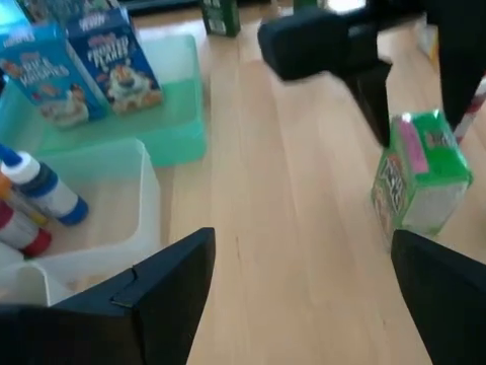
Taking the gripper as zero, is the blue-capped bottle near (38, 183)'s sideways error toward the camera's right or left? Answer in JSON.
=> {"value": "left"}
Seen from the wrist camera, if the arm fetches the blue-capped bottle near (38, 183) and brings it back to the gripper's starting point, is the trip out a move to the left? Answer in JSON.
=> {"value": "yes"}
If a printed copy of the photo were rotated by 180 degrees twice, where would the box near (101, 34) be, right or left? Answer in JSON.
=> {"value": "left"}
